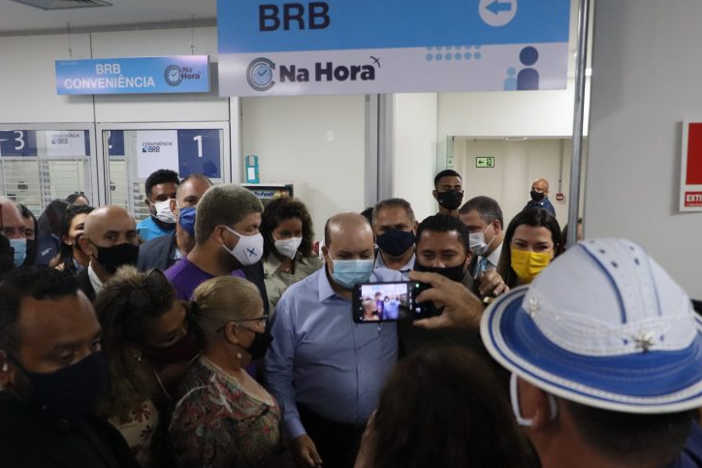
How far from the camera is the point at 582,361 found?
885 millimetres

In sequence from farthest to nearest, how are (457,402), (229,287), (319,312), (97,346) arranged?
(319,312) > (229,287) > (97,346) > (457,402)

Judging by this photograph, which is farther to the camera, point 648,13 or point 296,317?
point 296,317

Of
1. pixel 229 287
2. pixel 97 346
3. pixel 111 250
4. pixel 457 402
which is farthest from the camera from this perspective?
pixel 111 250

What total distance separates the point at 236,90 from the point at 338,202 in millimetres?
4339

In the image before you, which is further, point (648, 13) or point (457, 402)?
point (648, 13)

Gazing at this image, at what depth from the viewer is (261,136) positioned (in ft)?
22.2

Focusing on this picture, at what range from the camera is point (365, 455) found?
123cm

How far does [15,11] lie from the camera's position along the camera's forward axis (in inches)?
238

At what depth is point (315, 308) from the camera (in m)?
2.33

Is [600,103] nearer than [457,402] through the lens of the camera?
No

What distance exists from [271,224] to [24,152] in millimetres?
5241

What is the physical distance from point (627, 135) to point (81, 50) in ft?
21.8

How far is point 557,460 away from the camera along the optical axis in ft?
3.04

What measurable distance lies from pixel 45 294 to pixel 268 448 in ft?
2.52

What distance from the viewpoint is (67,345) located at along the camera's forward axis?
56.0 inches

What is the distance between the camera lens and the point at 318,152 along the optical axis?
22.1 feet

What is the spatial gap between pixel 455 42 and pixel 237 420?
5.00 feet

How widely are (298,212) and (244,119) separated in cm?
368

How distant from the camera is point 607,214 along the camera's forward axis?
207cm

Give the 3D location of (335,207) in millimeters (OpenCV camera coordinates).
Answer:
(-188, -304, 6710)

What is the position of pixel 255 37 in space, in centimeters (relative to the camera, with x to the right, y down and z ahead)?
(-38, -79, 232)

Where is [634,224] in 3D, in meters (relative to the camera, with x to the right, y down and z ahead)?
(1.01, -0.03, 2.06)
